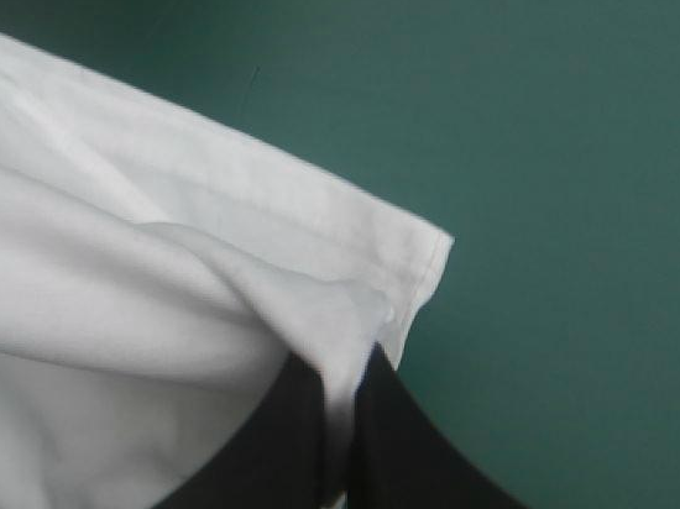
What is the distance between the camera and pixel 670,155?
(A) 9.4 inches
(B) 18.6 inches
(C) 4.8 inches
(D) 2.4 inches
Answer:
(A)
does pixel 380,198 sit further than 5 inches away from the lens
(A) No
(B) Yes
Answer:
(B)
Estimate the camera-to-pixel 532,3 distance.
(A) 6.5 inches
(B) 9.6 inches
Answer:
(B)
